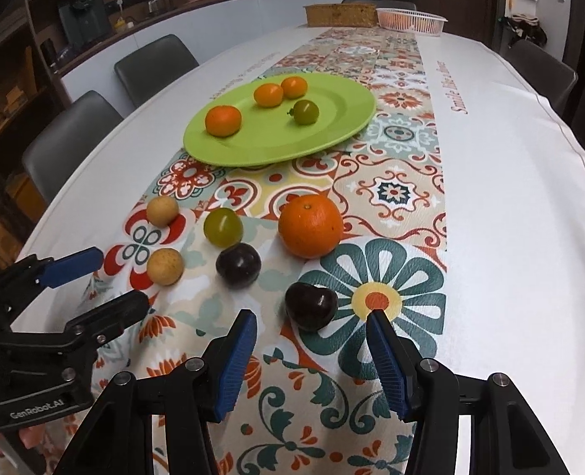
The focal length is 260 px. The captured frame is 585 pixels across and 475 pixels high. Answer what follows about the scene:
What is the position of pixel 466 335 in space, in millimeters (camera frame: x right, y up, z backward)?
(101, -57, -118)

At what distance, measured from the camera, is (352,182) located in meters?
0.201

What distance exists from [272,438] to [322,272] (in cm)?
10.4

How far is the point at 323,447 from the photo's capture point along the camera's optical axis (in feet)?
0.327

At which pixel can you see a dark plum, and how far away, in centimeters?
[238, 265], 15.0 centimeters

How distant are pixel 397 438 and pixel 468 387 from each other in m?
0.063

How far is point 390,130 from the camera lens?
23.8cm

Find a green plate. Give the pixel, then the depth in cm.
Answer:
[350,111], 24.6 cm

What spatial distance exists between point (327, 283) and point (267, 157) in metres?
0.114

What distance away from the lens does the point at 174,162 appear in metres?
0.273

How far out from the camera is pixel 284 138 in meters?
0.246

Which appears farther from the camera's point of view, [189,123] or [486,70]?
[486,70]

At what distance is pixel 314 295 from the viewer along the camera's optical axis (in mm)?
130

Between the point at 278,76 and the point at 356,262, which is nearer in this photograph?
the point at 356,262

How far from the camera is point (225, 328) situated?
14.8 centimetres

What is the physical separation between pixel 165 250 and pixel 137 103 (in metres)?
0.978

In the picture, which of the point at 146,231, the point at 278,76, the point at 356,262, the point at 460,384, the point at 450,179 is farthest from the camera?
the point at 278,76

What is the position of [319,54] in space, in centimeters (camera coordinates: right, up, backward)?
(4.9, 39.5, -45.4)

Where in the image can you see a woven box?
(339, 15)

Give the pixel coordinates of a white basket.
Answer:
(411, 21)

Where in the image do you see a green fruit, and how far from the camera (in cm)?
(223,227), 17.0 cm

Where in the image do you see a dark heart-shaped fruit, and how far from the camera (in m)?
(311,306), 0.127 m

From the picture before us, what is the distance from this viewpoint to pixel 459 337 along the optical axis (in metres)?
0.118
